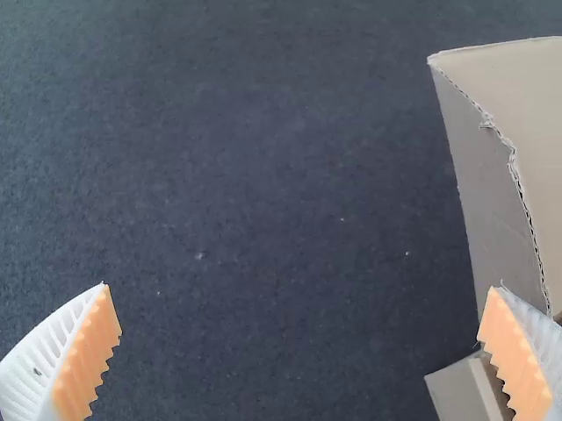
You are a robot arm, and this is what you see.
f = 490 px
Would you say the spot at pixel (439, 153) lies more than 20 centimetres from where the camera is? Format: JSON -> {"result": true}
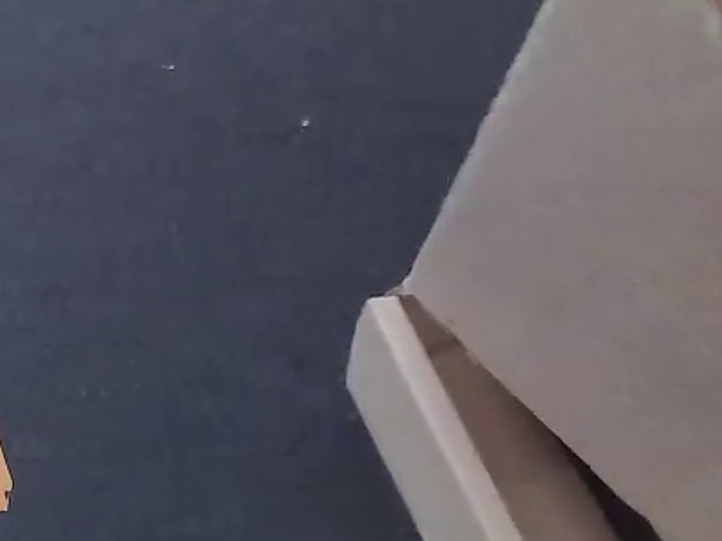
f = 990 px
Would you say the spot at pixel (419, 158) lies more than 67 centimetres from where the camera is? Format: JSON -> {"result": false}
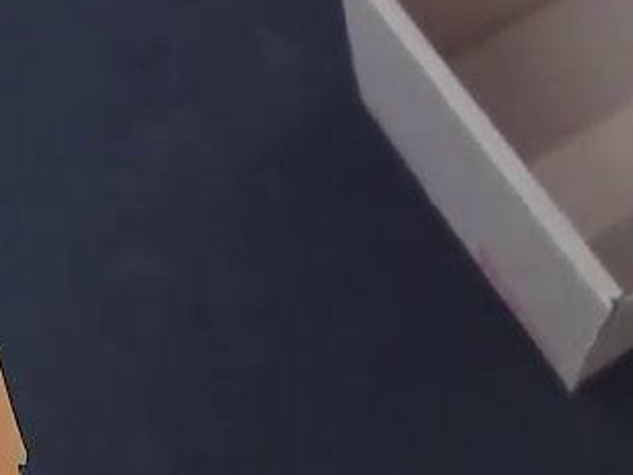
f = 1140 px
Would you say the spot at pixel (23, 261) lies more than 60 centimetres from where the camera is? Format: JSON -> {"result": false}
